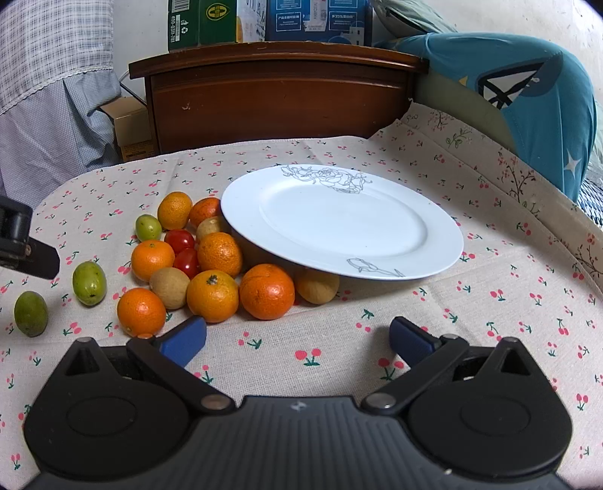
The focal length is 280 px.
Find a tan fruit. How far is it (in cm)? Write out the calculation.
Position in the image: (316, 288)
Edges: (295, 283), (336, 292)
Size in pixels = √((336 − 295)² + (292 − 283)²) = 42 px
True size ≈ 2.6 cm
Distance from the camera = focal length × true size ÷ size in pixels = 280 × 2.6 ÷ 42 = 17.3 cm
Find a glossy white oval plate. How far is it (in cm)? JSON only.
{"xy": [339, 222], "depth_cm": 23.0}
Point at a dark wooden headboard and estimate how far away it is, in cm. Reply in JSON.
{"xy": [279, 94], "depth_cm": 40.0}
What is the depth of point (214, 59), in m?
0.338
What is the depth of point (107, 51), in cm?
43.8
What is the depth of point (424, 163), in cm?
35.7
